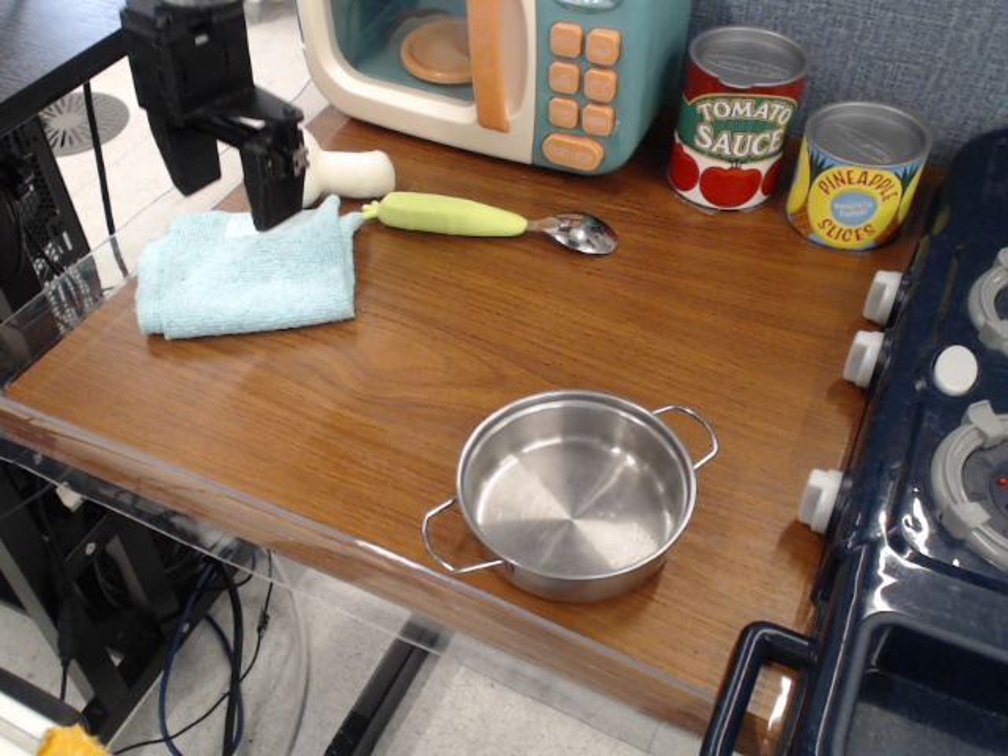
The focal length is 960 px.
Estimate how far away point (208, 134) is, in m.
0.469
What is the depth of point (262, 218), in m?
0.466
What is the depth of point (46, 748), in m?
0.266
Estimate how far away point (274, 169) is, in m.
0.448
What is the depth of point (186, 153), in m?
0.488
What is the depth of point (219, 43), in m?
0.424
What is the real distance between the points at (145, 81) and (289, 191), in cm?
8.3
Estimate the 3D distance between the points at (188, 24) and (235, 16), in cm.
2.6
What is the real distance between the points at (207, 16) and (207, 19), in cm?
0.1
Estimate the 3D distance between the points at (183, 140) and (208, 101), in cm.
5.8
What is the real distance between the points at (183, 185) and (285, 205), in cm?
6.1
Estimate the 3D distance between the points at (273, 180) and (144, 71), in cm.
7.1
